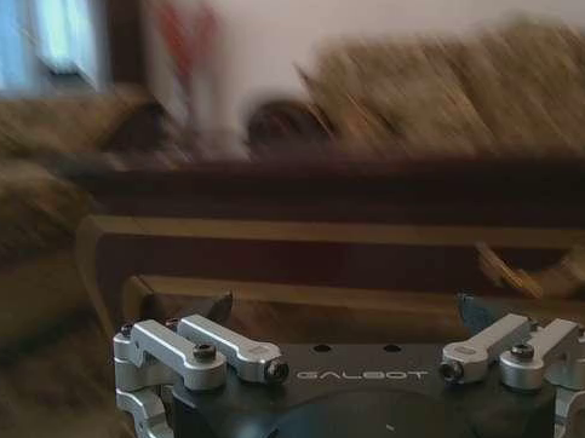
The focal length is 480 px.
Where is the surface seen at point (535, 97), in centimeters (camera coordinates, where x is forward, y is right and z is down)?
(144.2, 77.5, -38.8)

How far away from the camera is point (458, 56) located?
150.8cm

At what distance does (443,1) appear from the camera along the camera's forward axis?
5.675 feet

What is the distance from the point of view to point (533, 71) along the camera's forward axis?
4.703 feet

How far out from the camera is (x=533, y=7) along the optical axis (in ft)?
5.37

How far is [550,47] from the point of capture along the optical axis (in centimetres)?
142.2

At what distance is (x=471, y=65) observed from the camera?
1.49 meters

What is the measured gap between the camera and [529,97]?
1.45 meters

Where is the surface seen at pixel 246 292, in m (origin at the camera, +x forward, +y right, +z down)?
(0.613, -0.058, 0.092)

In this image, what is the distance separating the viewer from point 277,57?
2015mm

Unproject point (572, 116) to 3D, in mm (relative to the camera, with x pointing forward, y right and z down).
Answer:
(1411, 876, -320)

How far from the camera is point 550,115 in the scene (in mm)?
1436
